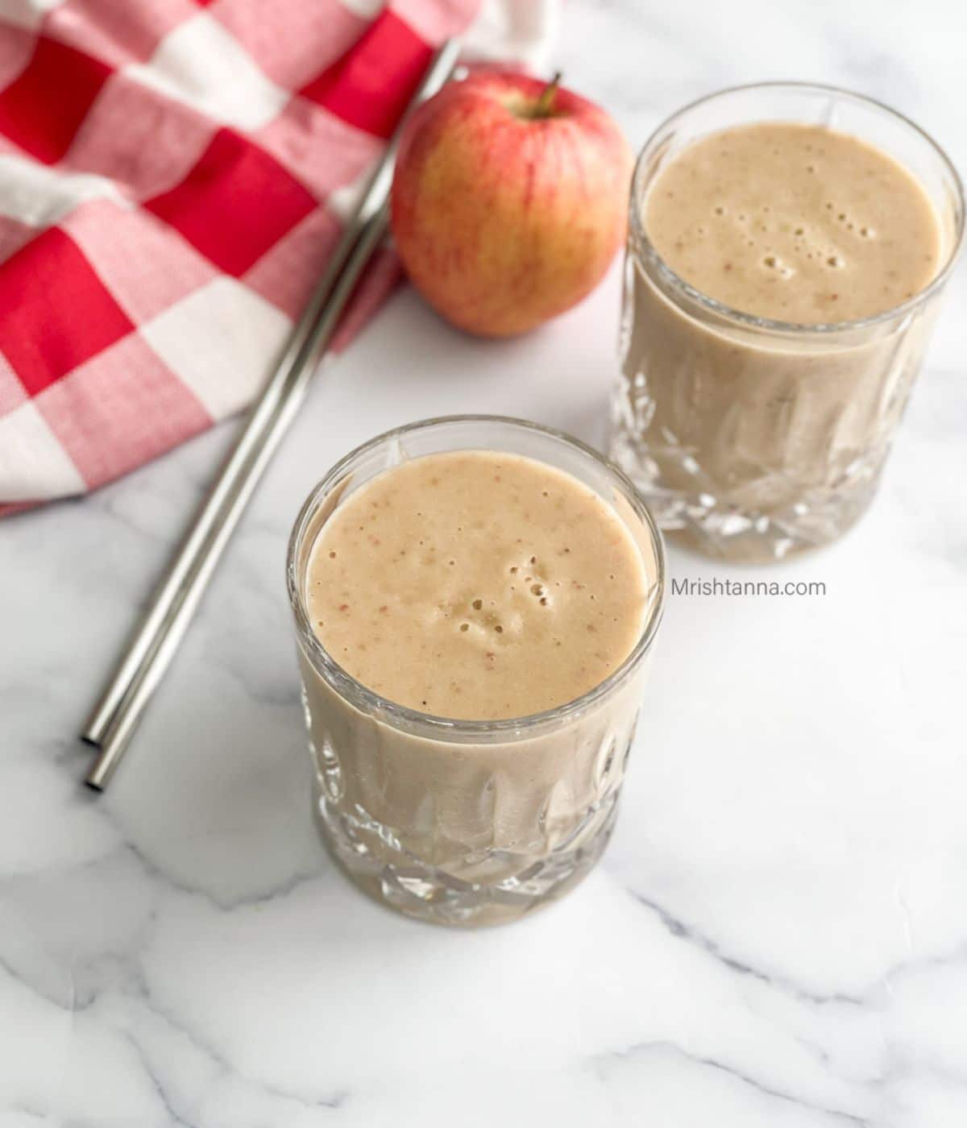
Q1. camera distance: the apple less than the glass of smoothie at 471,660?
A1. Nope.

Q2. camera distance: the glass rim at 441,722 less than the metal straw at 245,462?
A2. Yep.

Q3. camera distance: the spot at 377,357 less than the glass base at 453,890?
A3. Nope.

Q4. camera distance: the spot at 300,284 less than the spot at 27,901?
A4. Nope.

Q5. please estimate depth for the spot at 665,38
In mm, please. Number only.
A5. 777

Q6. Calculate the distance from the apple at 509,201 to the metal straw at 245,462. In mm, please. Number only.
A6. 98

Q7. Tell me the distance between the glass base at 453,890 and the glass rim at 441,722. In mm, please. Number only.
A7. 76

